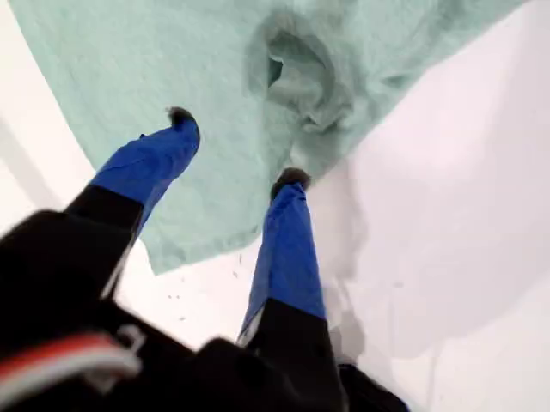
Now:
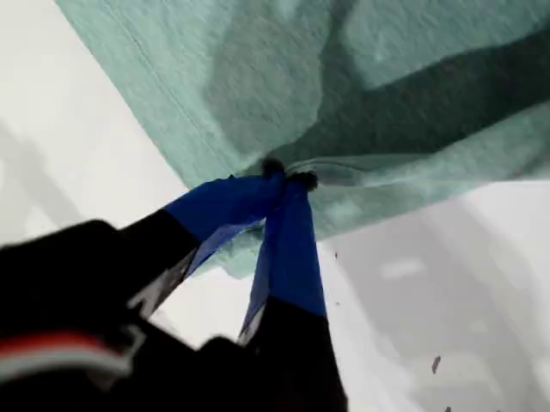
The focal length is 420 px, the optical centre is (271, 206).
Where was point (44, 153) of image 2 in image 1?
out of view
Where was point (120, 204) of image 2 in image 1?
[43, 107]
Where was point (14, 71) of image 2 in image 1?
out of view
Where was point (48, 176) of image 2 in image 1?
out of view
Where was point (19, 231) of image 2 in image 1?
out of view
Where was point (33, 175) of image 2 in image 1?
out of view
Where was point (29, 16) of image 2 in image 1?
out of view
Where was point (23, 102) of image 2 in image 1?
out of view
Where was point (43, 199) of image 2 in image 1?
out of view
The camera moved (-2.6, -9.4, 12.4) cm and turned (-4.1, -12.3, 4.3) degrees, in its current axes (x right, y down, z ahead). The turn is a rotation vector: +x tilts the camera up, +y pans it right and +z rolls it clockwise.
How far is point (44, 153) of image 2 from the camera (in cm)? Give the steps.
Match in image 1: out of view, so can't triangulate
Depth ≈ 25.3 cm
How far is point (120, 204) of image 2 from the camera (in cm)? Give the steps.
Match in image 1: (43, 107)
Lens distortion: small
Without the rotation = (43, 107) rotated by (4.1, 12.3, -4.3) degrees = (139, 98)
Parallax in y = 98 − 204 = -106 px
Pixels from centre = 98 − 206 = -108 px
Depth = (focal length × move down − pixels from centre × move ahead) / parallax = (420 × (-9.4) − (-108) × 12.4) / (-106) = (-3948 − (-1339.2)) / (-106) = -2608.8 / (-106) = 24.6 cm
